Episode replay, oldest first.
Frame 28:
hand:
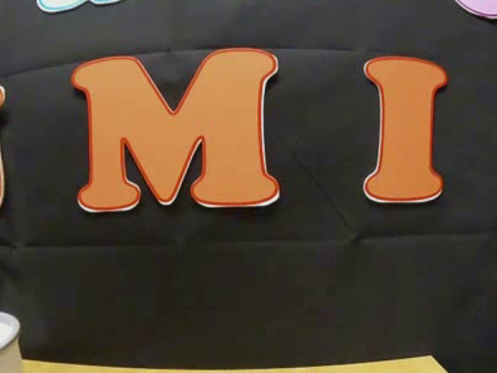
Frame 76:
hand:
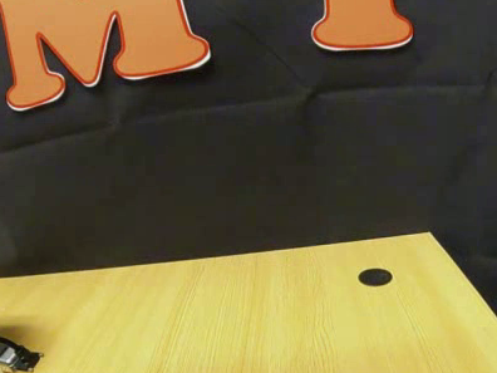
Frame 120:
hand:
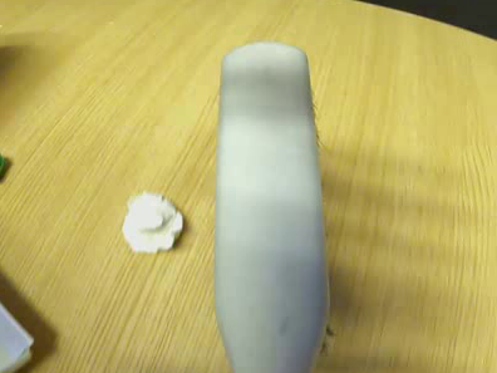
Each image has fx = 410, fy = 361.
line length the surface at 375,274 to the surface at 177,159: 15.1 cm
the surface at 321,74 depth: 32.0 cm
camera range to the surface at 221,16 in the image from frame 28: 61.1 cm
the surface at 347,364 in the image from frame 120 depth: 18.2 cm
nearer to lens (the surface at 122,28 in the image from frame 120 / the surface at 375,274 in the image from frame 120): the surface at 375,274 in the image from frame 120
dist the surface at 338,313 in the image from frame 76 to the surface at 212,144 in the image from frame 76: 32.6 cm
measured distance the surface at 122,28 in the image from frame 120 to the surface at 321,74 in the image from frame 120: 21.1 cm
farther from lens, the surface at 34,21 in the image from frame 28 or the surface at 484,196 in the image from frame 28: the surface at 484,196 in the image from frame 28
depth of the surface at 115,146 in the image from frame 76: 59.2 cm
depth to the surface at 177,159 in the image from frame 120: 26.6 cm
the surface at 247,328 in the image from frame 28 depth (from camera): 66.3 cm
